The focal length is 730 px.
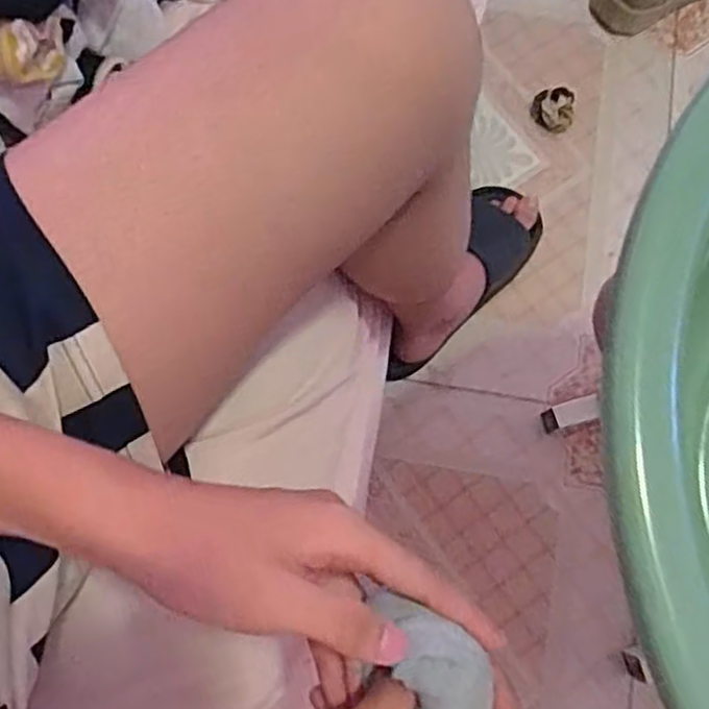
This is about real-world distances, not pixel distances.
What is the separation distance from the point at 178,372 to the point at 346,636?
15.6 cm

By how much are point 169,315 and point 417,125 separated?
147 millimetres

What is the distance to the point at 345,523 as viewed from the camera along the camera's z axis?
290 millimetres

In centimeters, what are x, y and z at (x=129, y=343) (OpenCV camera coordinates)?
(-10.3, -0.5, 33.3)

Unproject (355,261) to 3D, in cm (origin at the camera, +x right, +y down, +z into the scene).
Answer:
(0.0, -6.1, 47.5)

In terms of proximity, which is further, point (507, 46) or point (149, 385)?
point (507, 46)

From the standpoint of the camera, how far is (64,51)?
46.6 centimetres

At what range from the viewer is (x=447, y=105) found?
0.357 m

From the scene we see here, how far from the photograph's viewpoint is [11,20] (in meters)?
0.421

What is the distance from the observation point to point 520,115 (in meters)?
0.924

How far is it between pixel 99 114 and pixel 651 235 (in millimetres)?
237

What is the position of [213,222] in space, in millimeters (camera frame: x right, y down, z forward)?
(-63, -59, 326)

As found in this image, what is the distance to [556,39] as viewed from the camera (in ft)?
3.139

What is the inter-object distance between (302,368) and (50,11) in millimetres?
266

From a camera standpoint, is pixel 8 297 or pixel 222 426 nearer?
pixel 8 297

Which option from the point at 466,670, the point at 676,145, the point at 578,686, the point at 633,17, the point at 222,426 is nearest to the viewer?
the point at 676,145

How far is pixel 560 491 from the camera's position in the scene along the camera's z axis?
80.7 centimetres

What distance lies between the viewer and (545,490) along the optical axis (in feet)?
2.649

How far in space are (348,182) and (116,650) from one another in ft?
1.012

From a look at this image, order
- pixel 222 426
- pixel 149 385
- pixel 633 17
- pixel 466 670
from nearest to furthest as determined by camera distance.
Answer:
pixel 466 670
pixel 149 385
pixel 222 426
pixel 633 17

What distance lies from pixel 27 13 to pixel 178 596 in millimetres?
353

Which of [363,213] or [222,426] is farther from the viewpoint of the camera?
[222,426]

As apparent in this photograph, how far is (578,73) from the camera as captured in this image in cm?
94.3
